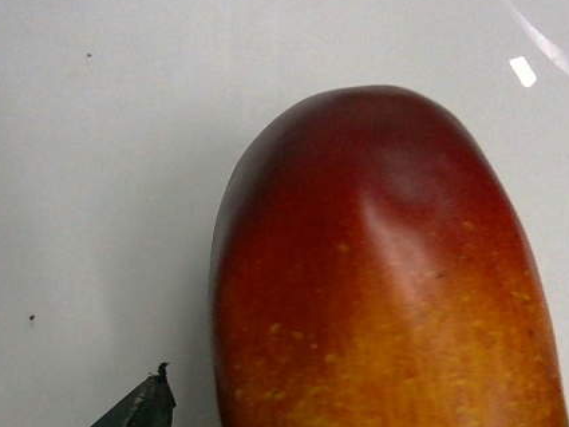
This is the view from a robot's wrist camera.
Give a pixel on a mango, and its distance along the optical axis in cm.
(395,355), 6.7 cm
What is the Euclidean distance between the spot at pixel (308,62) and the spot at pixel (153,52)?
4.7 cm
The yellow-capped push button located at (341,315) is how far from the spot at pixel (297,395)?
Yellow-capped push button not visible
